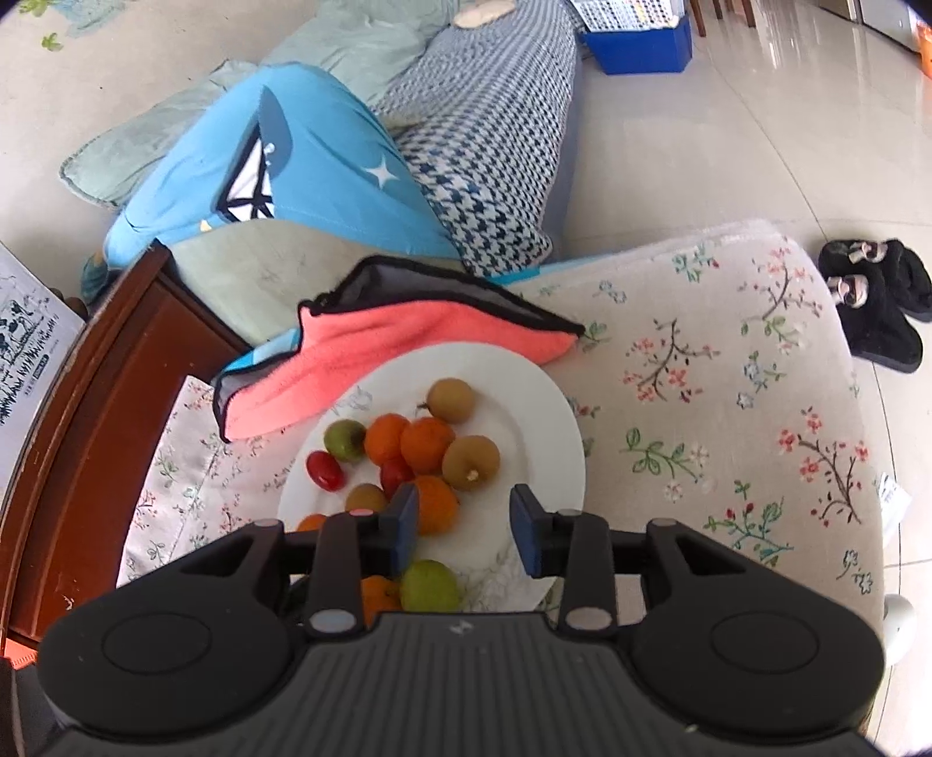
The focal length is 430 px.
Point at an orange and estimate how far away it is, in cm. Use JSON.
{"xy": [425, 440], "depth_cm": 22.9}
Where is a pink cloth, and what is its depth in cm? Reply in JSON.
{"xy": [341, 345], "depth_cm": 32.0}
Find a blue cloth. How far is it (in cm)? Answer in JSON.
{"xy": [286, 145], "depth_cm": 26.5}
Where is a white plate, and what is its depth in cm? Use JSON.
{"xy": [522, 411], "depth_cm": 23.4}
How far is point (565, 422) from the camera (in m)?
0.213
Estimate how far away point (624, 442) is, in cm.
20.8
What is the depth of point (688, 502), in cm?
17.6
